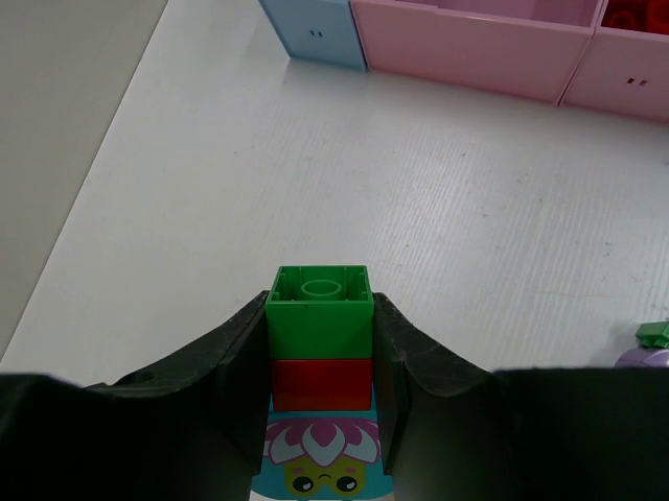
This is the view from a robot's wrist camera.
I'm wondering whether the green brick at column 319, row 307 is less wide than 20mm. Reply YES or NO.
NO
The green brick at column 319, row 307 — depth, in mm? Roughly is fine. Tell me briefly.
It's 121mm away.
